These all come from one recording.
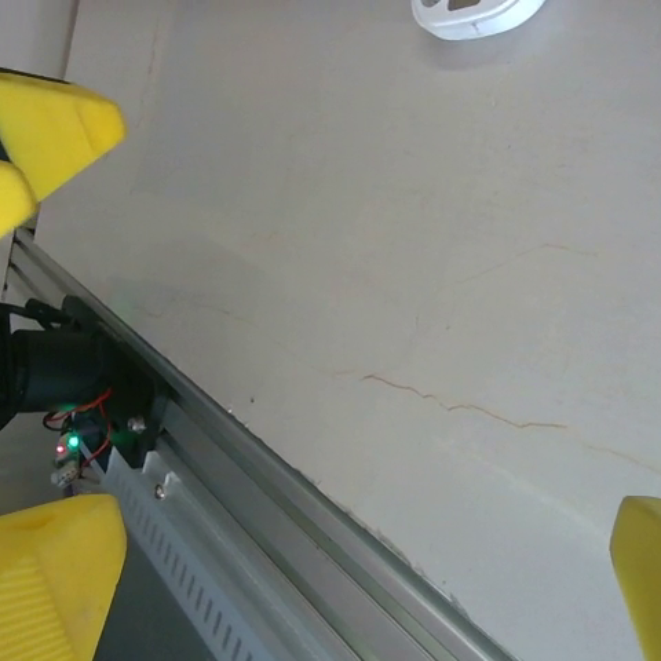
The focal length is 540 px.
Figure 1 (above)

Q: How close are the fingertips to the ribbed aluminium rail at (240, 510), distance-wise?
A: 9 inches.
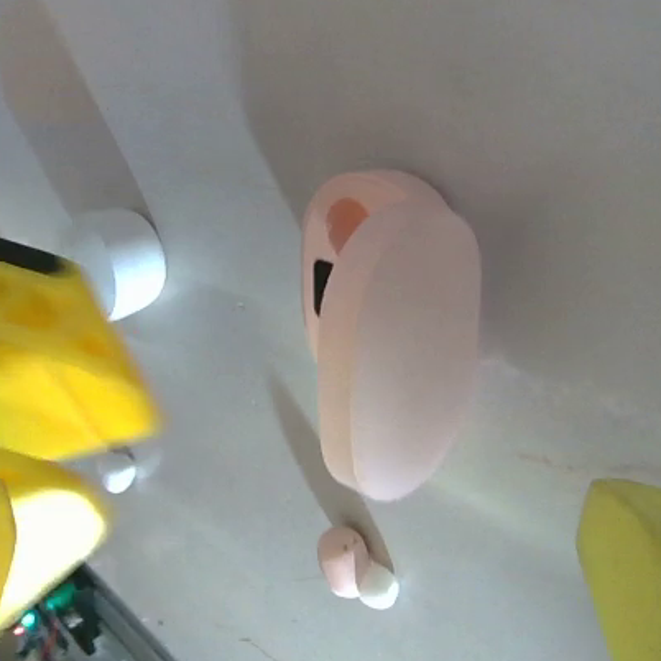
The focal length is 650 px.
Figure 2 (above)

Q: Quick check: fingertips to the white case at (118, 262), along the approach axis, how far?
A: 5 inches.
